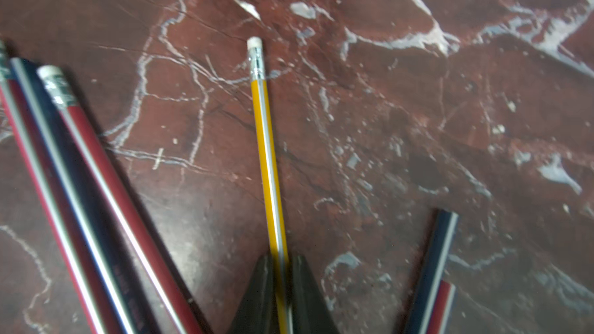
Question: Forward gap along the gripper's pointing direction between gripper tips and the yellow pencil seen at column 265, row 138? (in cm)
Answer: Around 2.9 centimetres to go.

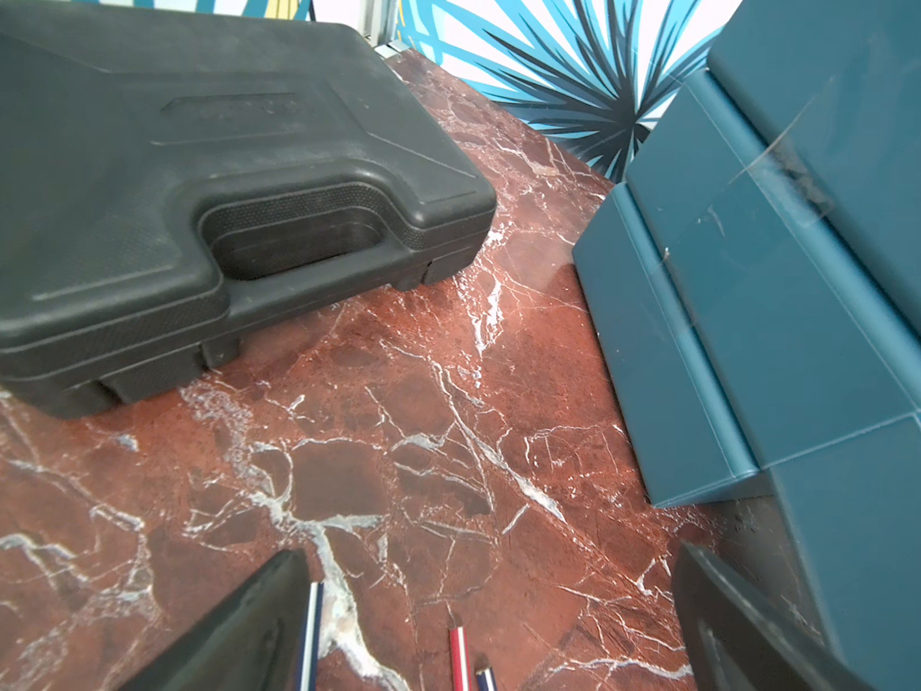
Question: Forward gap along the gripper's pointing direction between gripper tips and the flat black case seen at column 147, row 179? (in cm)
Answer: Around 10.6 centimetres to go.

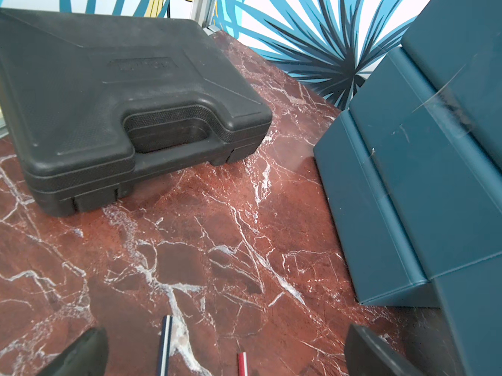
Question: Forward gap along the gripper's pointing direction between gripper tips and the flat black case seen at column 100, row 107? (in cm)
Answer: Around 14.6 centimetres to go.

